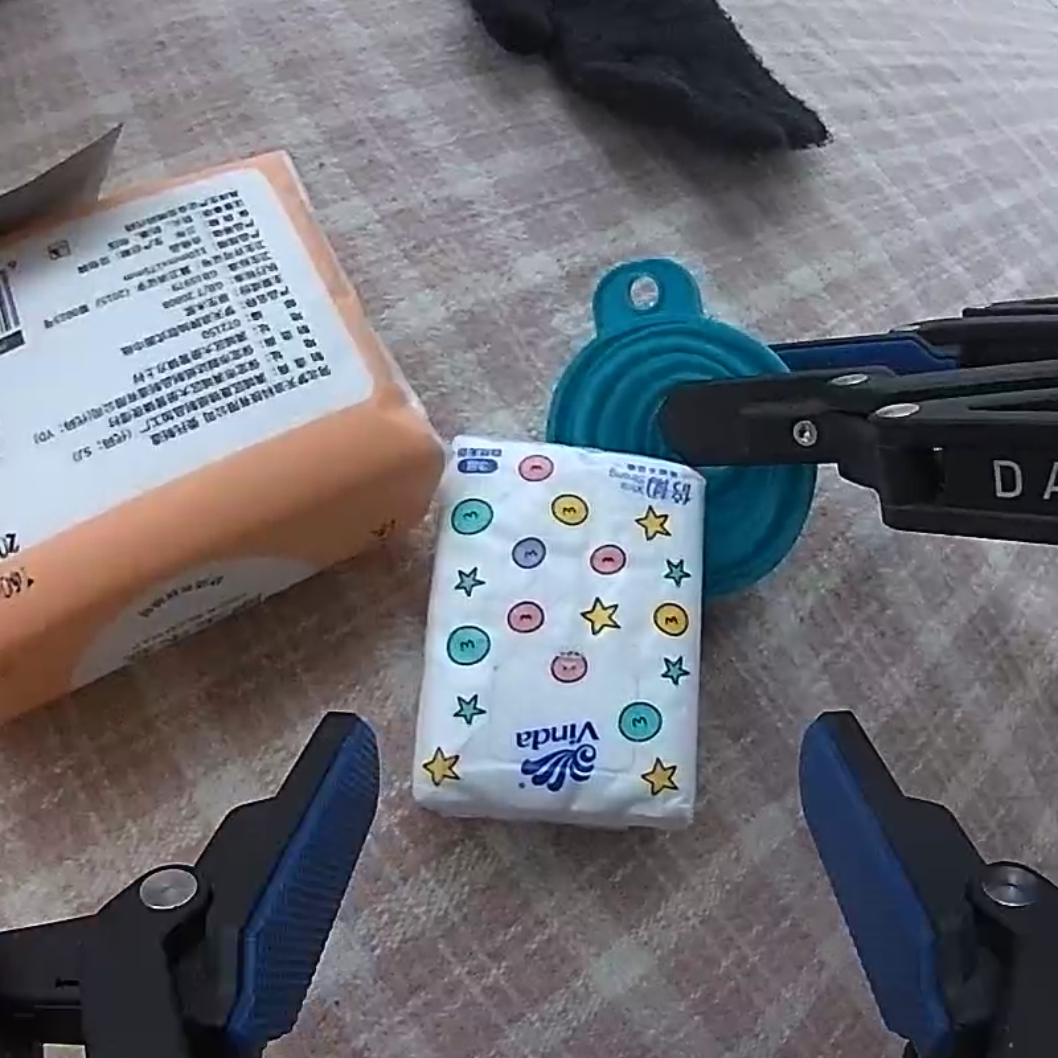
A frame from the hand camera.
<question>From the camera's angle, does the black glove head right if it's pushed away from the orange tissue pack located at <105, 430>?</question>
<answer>yes</answer>
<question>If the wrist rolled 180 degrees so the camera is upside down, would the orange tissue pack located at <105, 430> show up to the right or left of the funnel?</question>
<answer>right</answer>
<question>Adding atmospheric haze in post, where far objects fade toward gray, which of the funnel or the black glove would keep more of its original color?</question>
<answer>the funnel</answer>
